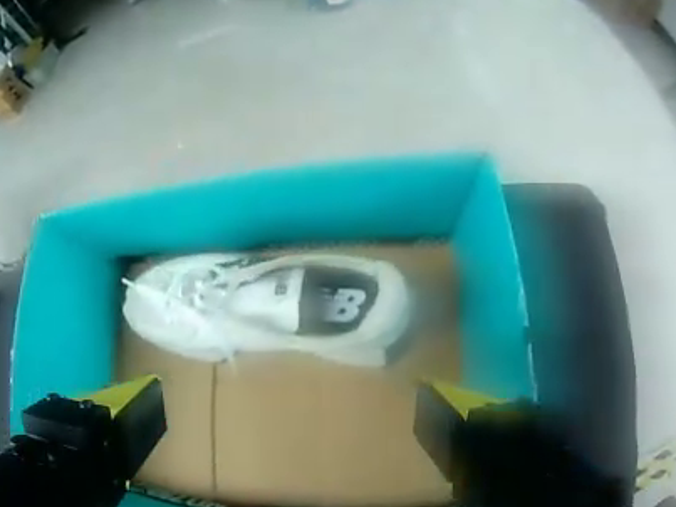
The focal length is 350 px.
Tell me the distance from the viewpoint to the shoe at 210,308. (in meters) Seen from the camera, the shoe at 210,308 lies at a depth of 0.281 m.
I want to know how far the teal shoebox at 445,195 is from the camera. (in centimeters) From where the picture was taken, the teal shoebox at 445,195 is about 25.3 cm away.
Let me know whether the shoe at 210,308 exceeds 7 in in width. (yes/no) No.
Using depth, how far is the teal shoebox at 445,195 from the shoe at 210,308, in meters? The real-world distance between the teal shoebox at 445,195 and the shoe at 210,308 is approximately 0.207 m.
